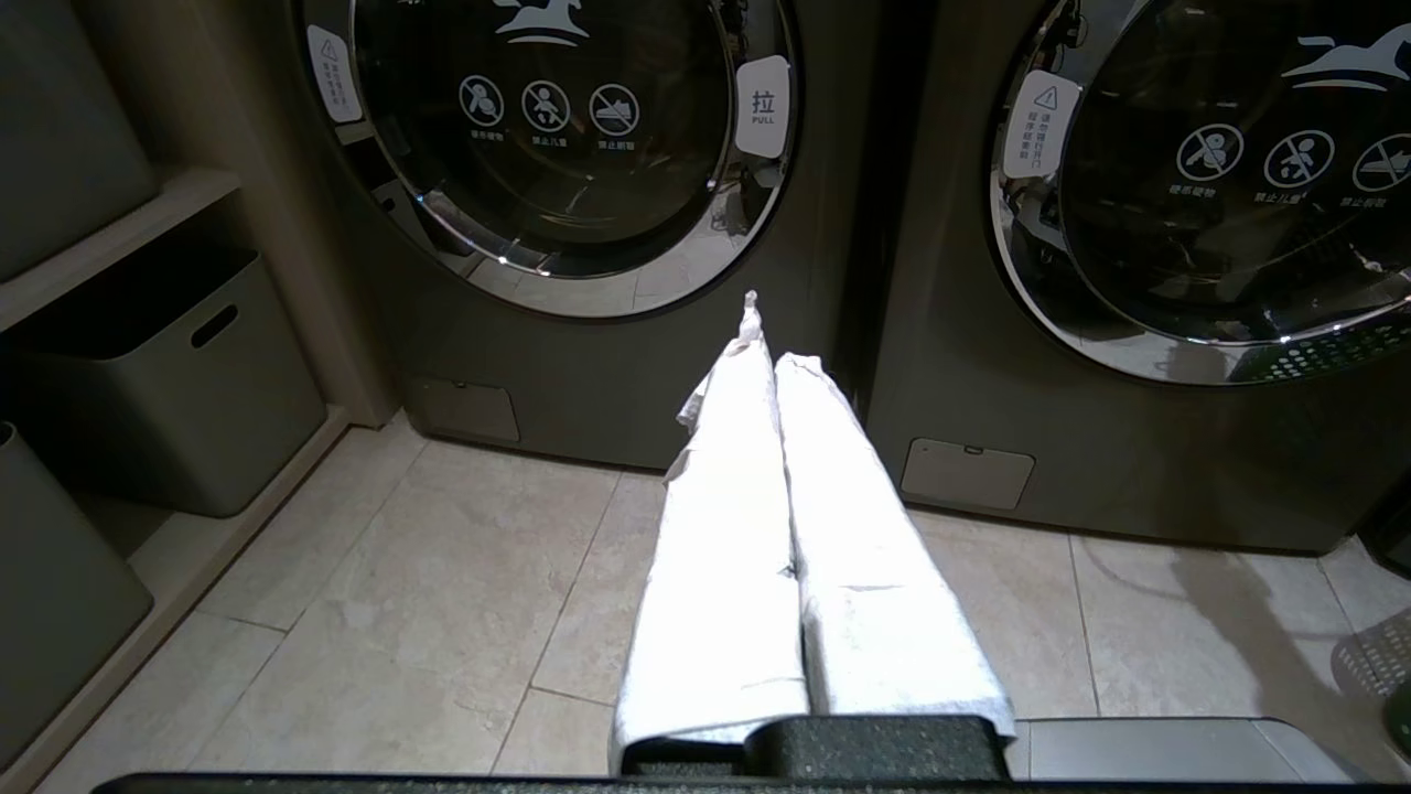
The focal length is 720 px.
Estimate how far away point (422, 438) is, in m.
1.20
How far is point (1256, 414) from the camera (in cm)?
84.5
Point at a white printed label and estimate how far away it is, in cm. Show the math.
Position in the image: (1041, 114)
Endpoints: (1008, 118), (1065, 135)
Size in pixels = sqrt((1065 - 1008)^2 + (135 - 118)^2) = 59 px
Physical size: about 5.7 cm
Distance = focal length * physical size / size in pixels = 720 * 5.7 / 59 = 69.6 cm
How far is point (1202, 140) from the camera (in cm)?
66.9
